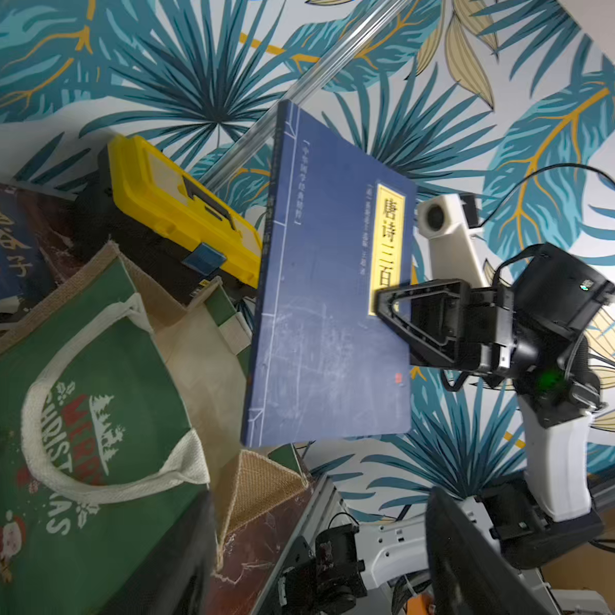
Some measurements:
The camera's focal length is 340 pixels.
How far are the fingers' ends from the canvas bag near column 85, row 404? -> 275 mm
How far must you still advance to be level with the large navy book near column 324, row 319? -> 130 mm
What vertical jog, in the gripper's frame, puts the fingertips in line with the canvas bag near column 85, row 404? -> Down 110 mm
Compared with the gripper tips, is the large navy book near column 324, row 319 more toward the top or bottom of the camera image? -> Top
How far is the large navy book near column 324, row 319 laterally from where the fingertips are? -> Right 3 mm
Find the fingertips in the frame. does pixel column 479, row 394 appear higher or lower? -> Higher
